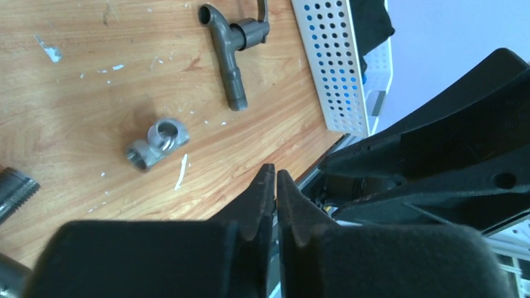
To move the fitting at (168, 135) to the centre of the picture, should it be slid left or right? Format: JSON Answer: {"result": "right"}
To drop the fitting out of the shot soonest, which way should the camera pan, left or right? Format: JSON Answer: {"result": "right"}
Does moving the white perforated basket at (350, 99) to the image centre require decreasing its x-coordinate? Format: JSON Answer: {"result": "yes"}
